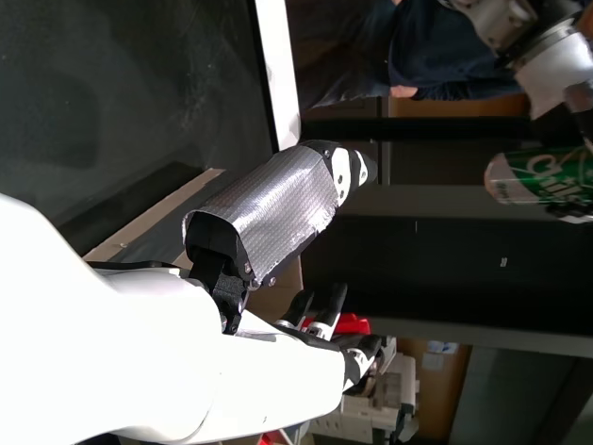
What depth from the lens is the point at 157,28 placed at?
1.055 feet

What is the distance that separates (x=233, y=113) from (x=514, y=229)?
2427 millimetres

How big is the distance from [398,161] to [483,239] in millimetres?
832

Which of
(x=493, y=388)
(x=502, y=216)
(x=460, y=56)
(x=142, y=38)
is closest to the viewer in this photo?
(x=142, y=38)

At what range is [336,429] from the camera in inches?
150.79

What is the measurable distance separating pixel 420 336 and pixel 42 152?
310.0 cm

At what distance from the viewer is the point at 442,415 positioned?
3956 mm

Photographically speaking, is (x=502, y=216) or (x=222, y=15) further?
(x=502, y=216)

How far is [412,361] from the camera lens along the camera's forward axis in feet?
12.134

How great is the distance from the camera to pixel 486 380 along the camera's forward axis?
3449 millimetres

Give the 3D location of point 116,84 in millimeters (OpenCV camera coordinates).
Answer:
(-134, -103, 276)

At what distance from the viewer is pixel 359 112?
2011 millimetres

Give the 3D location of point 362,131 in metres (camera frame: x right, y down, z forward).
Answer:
(0.136, -0.187, 0.759)

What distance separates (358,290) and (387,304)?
26.0cm

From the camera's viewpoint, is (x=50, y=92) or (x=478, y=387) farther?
(x=478, y=387)

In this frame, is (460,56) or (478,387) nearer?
(460,56)

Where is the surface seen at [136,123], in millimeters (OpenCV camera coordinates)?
(-129, -80, 299)

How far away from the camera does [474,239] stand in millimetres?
2474

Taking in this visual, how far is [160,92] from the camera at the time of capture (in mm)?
328

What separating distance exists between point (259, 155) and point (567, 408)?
165.38 inches

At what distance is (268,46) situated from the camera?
582 mm

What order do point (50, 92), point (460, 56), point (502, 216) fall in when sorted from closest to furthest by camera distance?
point (50, 92) → point (460, 56) → point (502, 216)

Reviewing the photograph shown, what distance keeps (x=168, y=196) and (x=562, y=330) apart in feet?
10.889
